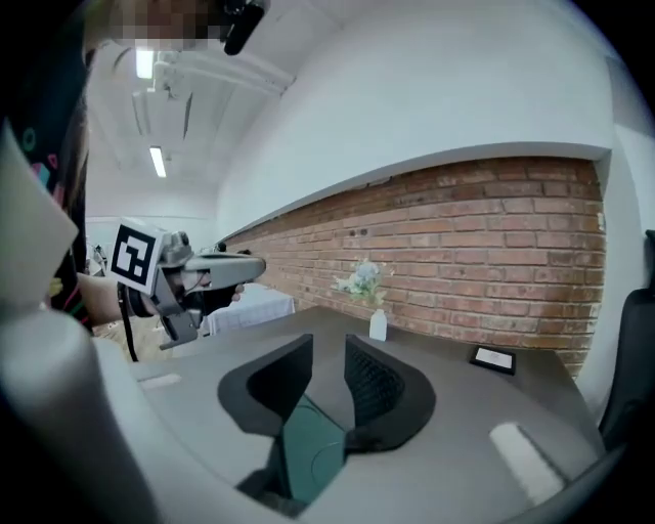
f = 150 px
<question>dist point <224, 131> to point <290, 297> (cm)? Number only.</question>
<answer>303</answer>
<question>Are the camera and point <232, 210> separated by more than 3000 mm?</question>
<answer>No</answer>
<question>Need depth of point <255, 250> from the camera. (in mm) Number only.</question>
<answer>1772</answer>
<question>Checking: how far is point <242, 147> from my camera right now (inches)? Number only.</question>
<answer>77</answer>
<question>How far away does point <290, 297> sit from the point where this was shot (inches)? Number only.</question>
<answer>47</answer>
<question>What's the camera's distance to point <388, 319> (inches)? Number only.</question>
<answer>26</answer>
